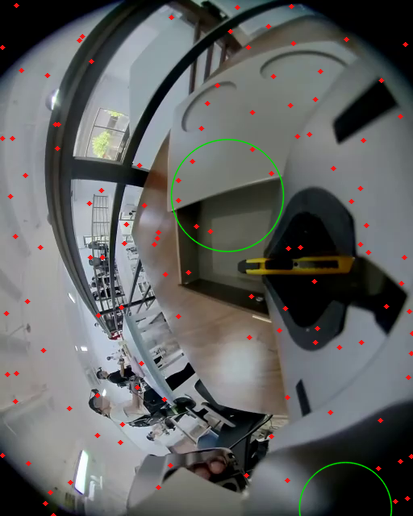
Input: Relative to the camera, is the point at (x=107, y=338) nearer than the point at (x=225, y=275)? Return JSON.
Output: {"result": false}
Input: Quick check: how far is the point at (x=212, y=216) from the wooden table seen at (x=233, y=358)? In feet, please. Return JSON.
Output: {"result_ft": 0.8}
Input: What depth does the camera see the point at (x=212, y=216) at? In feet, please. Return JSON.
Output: {"result_ft": 0.5}
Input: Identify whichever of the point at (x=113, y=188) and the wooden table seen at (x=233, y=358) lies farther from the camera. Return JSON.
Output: {"result": "point at (x=113, y=188)"}
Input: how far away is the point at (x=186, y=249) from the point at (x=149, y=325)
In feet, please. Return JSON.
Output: {"result_ft": 11.8}
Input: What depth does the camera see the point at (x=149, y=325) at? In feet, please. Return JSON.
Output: {"result_ft": 9.6}
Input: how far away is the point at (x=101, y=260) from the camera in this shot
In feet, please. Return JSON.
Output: {"result_ft": 12.9}
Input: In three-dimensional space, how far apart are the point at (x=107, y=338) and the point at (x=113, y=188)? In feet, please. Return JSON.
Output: {"result_ft": 21.8}
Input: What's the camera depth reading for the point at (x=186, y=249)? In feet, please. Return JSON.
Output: {"result_ft": 0.6}
